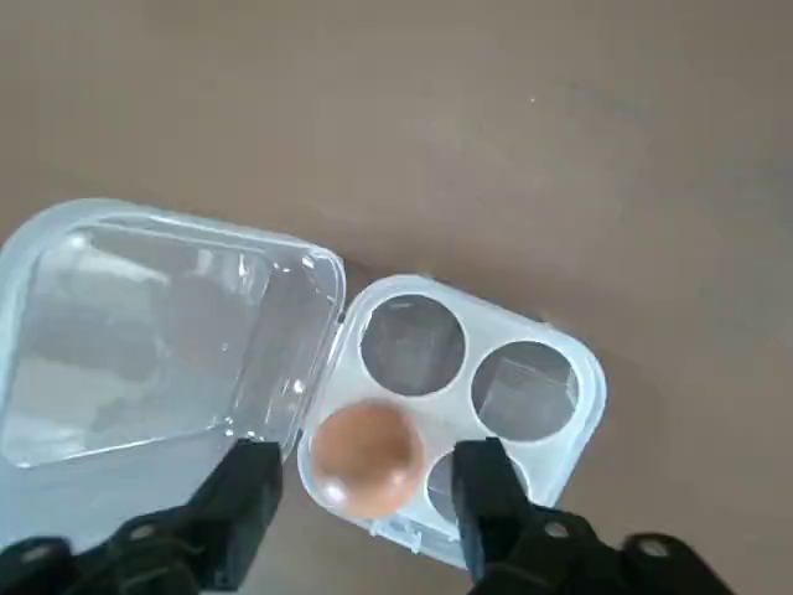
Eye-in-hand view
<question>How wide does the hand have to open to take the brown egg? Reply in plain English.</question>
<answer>To grasp the brown egg, the gripper must open about 1.6 in.</answer>
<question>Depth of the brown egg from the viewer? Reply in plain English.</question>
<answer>From the viewpoint of this photo, the brown egg is 6.7 in away.</answer>
